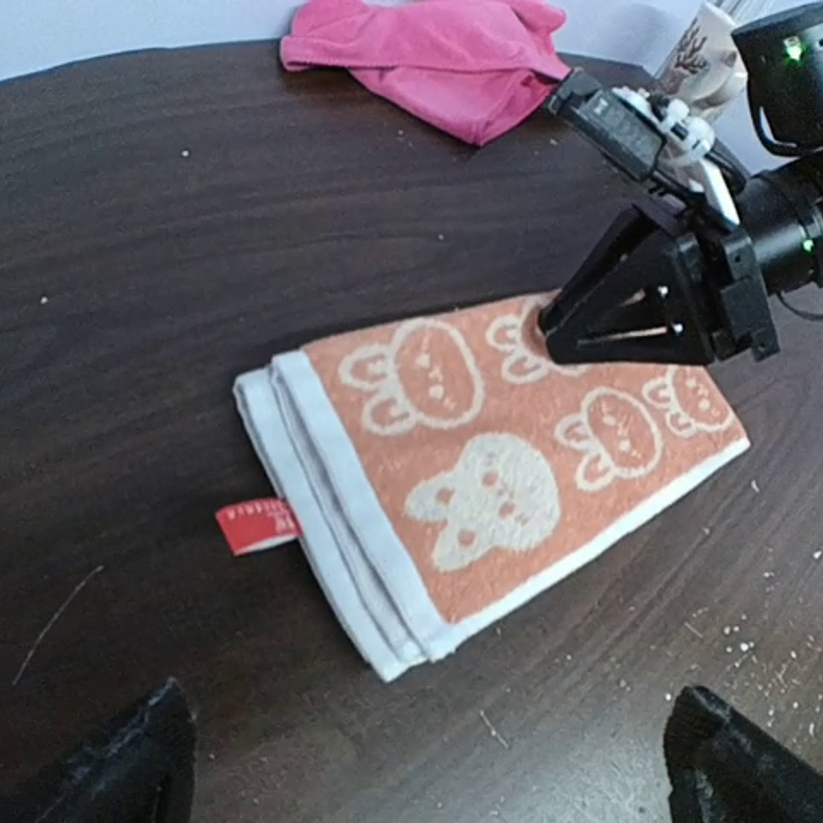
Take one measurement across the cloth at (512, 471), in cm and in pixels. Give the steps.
True size ~ 12.7 cm
Edges: (427, 317), (568, 572)
Size in pixels = sqrt((568 - 427)**2 + (572 - 317)**2) = 291 px
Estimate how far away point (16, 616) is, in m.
0.159
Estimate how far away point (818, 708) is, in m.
0.251
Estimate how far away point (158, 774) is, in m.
0.079
